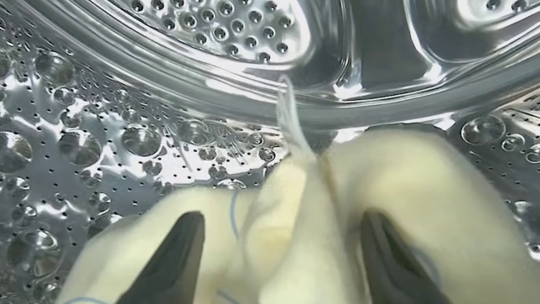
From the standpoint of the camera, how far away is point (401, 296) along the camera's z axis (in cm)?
7.7

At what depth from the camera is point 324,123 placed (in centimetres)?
28.4

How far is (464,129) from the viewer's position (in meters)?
0.263

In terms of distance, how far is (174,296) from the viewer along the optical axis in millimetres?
80

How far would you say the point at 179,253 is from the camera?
0.089m
